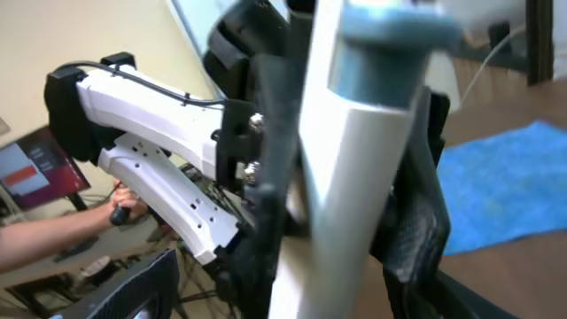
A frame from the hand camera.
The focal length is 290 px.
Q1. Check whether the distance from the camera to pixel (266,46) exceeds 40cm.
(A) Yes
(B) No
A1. B

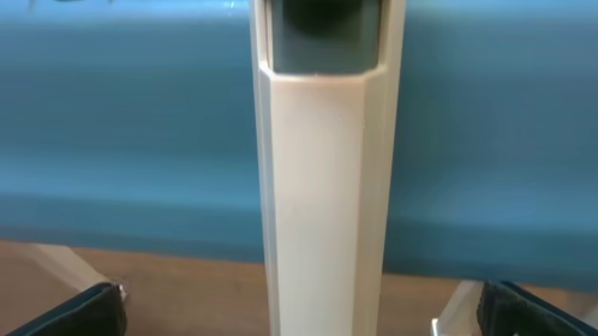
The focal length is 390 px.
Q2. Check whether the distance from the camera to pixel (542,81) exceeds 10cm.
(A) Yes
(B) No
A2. B

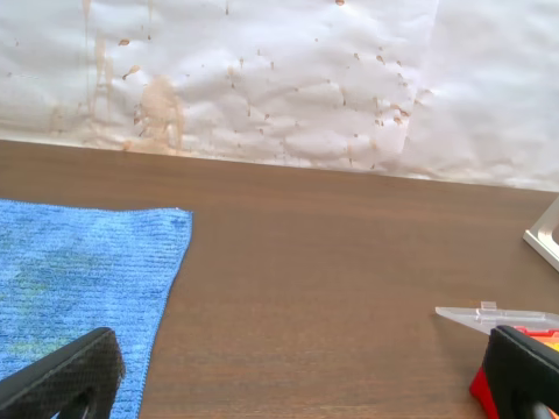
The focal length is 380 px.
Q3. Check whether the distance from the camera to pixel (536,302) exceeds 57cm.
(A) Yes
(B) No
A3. B

